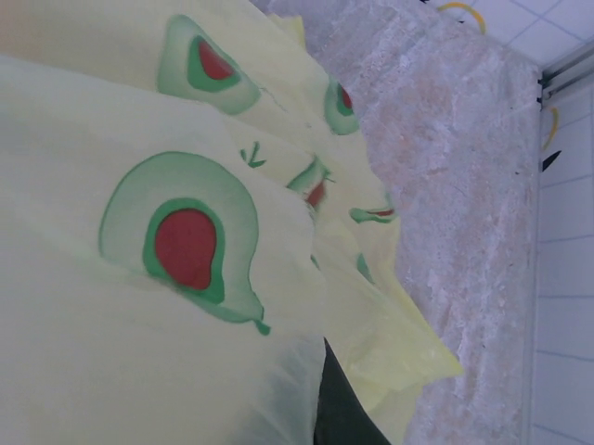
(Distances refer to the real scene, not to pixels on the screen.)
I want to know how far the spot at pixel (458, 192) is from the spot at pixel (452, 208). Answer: 2.0 centimeters
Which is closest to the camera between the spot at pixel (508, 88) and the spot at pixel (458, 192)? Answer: The spot at pixel (458, 192)
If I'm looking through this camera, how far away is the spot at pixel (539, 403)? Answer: 40.4 centimeters
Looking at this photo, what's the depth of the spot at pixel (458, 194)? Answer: 37.8 centimeters
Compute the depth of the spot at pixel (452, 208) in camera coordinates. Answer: 37.1 centimeters
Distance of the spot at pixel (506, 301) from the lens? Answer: 37.1 centimeters
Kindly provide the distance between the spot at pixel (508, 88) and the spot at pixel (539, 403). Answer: 36.9 centimeters
